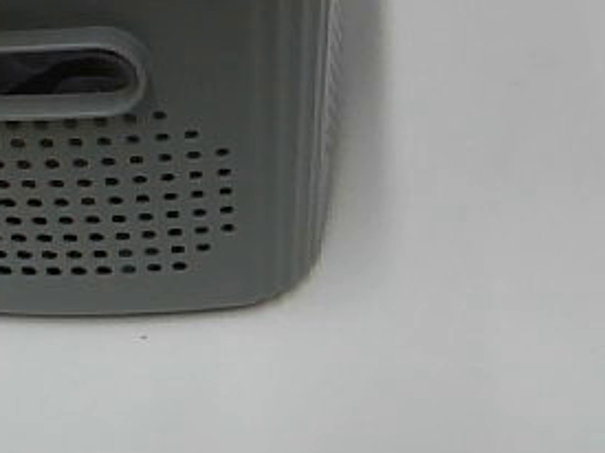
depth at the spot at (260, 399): 0.409 m
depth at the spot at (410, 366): 0.418 m
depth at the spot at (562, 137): 0.496 m
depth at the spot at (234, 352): 0.424 m
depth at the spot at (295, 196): 0.389 m
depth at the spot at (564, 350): 0.420 m
